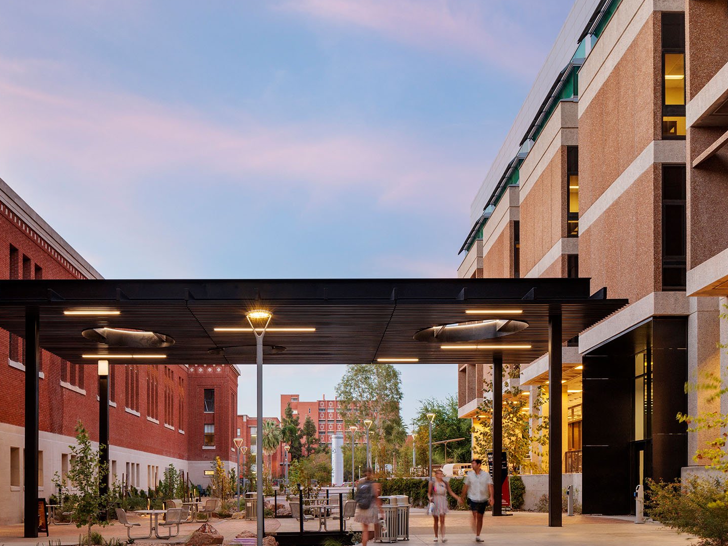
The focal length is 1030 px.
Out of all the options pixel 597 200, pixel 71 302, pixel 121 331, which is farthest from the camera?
pixel 597 200

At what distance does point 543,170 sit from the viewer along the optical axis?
46793mm

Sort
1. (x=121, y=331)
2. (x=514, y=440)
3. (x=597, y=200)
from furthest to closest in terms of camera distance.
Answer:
(x=514, y=440)
(x=597, y=200)
(x=121, y=331)

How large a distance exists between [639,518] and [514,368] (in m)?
23.4

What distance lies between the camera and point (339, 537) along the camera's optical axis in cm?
2612

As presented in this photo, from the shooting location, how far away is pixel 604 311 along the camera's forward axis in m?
28.2

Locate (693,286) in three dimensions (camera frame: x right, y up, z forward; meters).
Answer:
(8.55, -0.36, 27.32)

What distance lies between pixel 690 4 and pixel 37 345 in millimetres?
19972

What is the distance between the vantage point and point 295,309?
87.6 ft

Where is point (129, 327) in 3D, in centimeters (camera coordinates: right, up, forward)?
(-691, -161, 3003)

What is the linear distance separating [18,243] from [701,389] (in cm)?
2448

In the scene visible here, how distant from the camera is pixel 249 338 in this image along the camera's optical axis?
32877 millimetres

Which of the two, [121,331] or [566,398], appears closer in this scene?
[121,331]

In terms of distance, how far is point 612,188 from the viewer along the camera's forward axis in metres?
35.2

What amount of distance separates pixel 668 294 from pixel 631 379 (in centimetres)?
670

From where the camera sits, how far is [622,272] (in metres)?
33.7

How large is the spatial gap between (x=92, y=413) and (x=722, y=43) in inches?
1379

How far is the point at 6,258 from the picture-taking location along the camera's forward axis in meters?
36.2

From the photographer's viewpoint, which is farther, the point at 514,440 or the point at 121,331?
the point at 514,440

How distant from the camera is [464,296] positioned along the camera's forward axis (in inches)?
1019

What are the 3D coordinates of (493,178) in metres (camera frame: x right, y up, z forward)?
(7.92, 5.79, 63.87)

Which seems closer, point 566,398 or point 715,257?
point 715,257

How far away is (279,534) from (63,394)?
21460 mm
